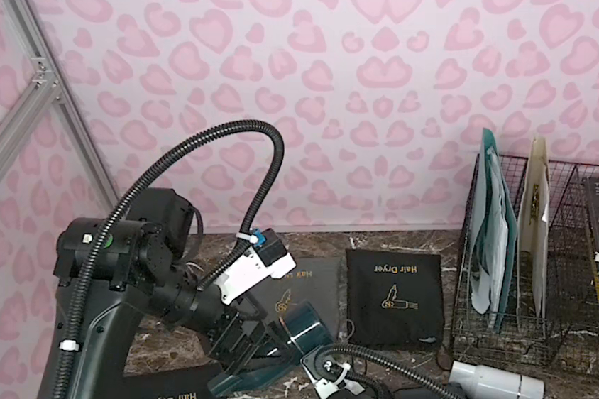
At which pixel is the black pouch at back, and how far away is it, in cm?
(387, 291), 111.9 cm
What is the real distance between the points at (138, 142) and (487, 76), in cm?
70.7
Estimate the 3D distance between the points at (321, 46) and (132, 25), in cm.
32.6
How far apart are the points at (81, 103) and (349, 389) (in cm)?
81.2
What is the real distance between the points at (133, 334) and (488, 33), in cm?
79.6
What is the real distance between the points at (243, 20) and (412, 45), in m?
0.299
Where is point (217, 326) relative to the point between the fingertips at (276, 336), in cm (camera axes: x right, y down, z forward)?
-5.2, -2.2, -8.6
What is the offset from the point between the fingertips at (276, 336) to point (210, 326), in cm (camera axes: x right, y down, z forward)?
-6.0, -2.2, -8.7
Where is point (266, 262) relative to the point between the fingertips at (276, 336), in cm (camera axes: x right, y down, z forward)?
0.1, -9.3, -8.0
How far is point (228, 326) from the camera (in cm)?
57.1
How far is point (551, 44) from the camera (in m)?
0.951
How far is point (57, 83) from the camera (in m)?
0.950
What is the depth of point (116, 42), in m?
0.934
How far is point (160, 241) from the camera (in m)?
0.498
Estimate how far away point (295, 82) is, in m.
1.000
